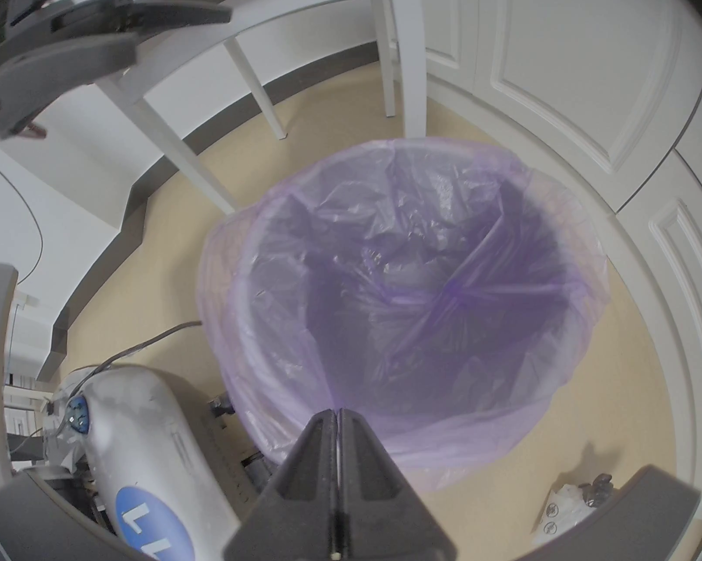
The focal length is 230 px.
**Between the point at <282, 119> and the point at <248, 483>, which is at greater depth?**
The point at <282, 119>.

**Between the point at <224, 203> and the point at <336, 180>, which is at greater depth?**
The point at <224, 203>.

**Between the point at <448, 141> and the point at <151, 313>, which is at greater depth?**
The point at <151, 313>.

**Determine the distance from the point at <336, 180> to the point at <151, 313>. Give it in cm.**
~64.1 cm.

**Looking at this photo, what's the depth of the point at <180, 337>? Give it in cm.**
~42.7 cm.

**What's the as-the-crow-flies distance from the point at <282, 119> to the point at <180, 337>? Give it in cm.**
~75.4 cm.

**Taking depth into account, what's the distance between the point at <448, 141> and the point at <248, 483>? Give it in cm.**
~36.6 cm.

